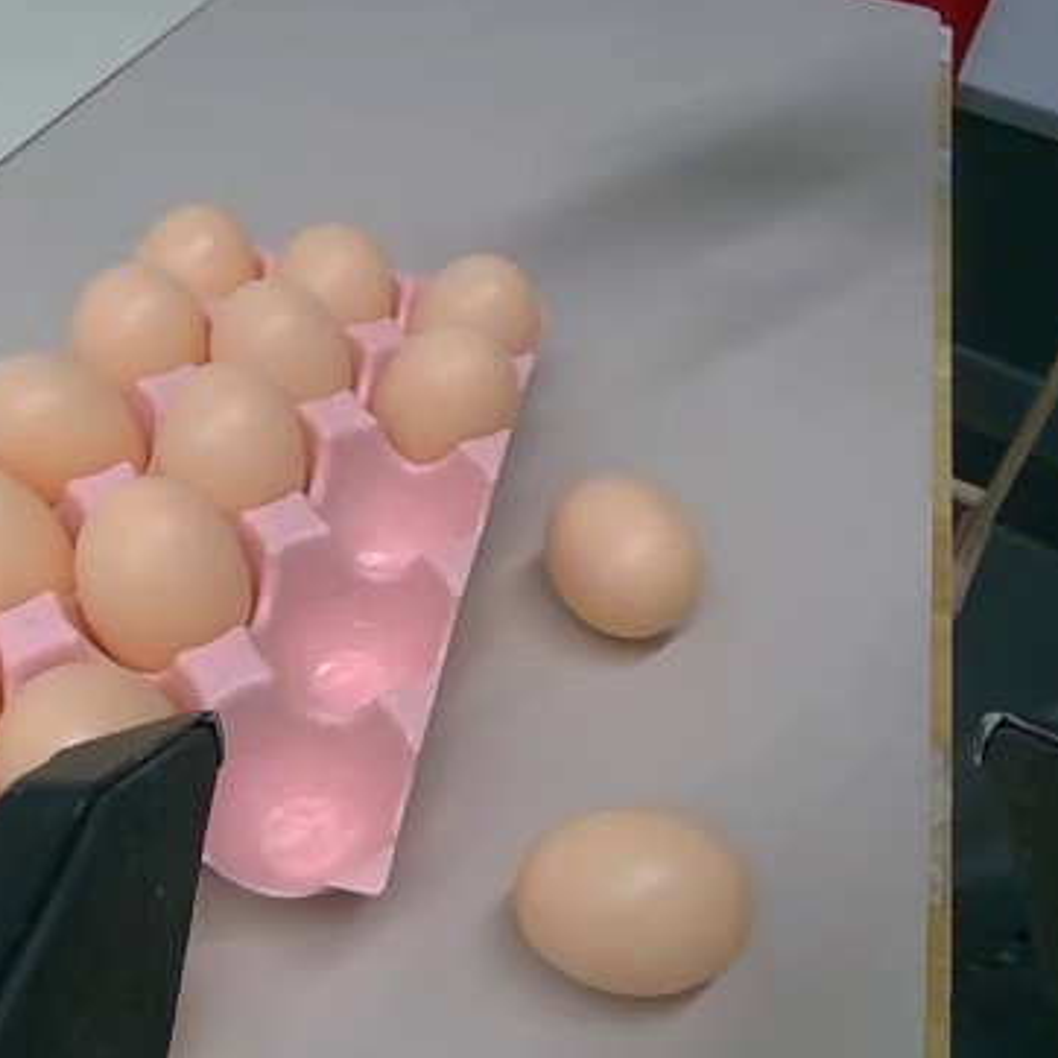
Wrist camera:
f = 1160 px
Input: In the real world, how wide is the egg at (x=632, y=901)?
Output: The egg at (x=632, y=901): about 4.7 cm.
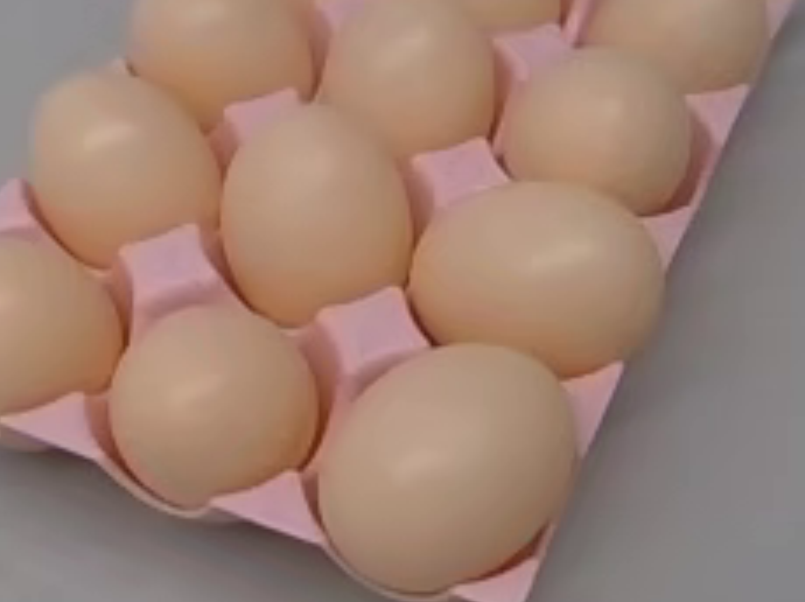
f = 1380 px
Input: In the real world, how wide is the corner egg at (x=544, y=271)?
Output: The corner egg at (x=544, y=271): about 4.5 cm.
